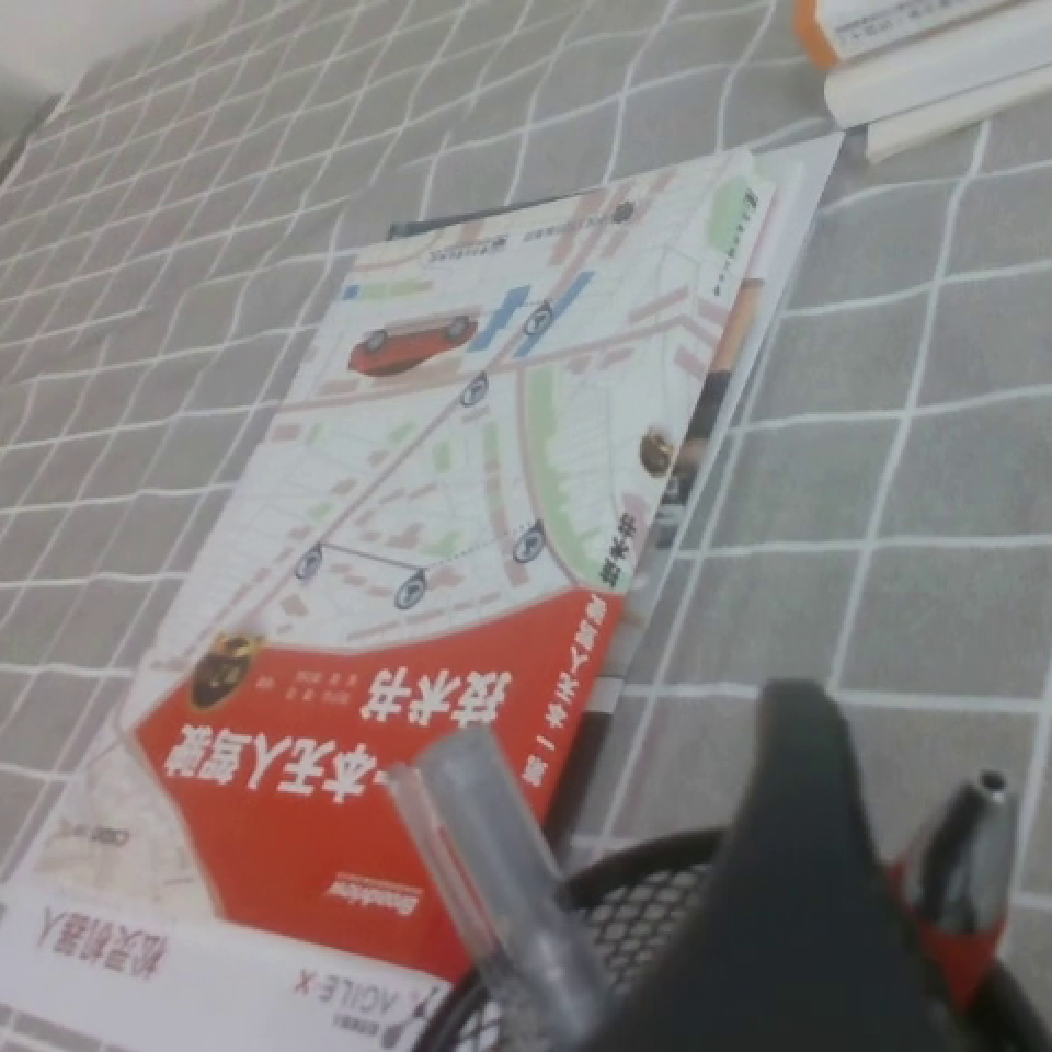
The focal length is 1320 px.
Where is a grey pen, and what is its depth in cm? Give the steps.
Pixel: (498, 871)
Edges: (453, 920), (558, 869)
Apparent size = sqrt((558 - 453)**2 + (920 - 869)**2) = 117 px
True size ~ 1.4 cm
Distance from the camera = focal length * true size / apparent size = 1320 * 1.4 / 117 = 15.8 cm
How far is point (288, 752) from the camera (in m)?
0.350
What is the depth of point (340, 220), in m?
0.567
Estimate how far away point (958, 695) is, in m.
0.270
